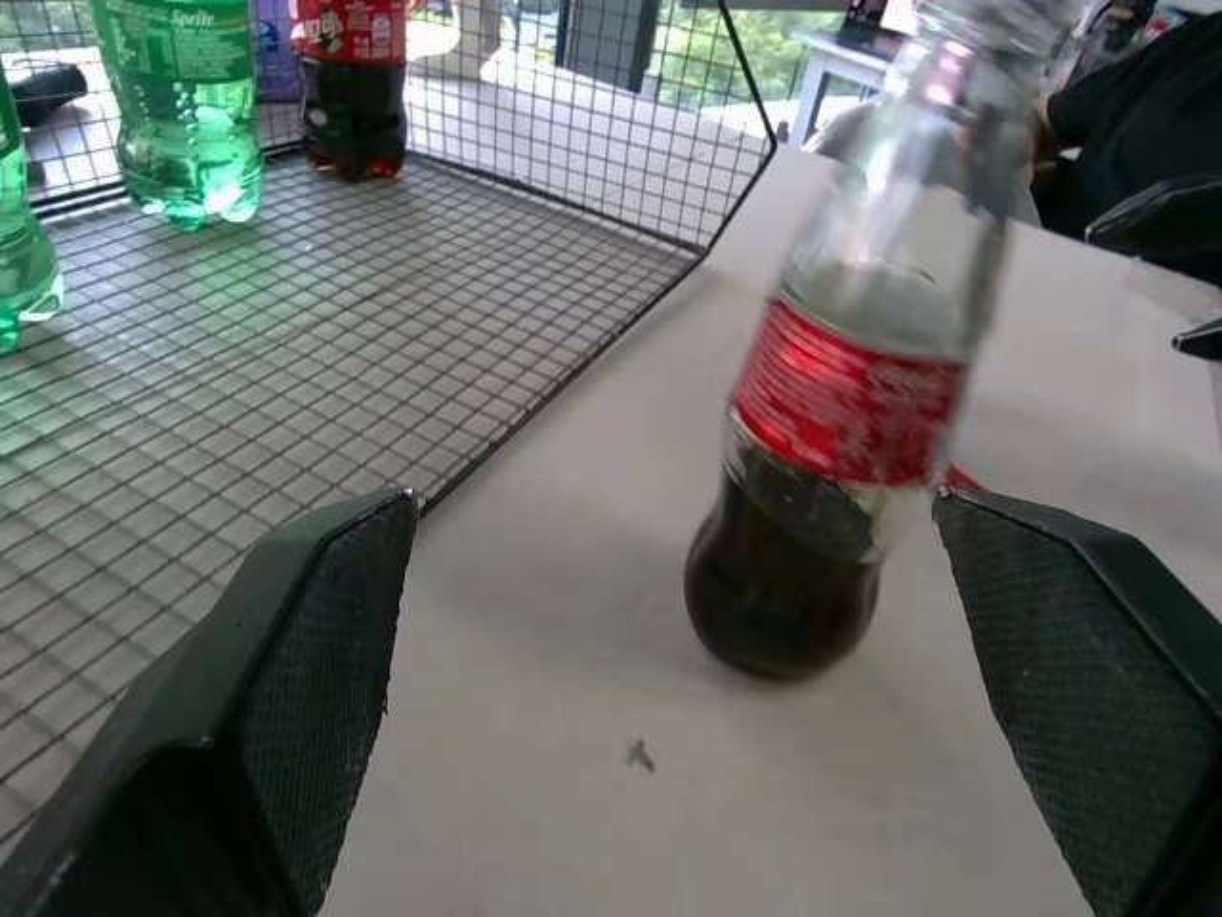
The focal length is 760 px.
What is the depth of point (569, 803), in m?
0.171
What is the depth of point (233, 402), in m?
0.267
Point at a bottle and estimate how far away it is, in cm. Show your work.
Location: (180, 65)
Edges: (121, 116), (252, 104)
Apparent size = √((252 - 121)² + (116 - 104)²) = 132 px
Actual size ≈ 5.4 cm
Distance from the camera = focal length · actual size / apparent size = 760 · 5.4 / 132 = 31.1 cm
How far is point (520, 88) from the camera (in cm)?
62.6
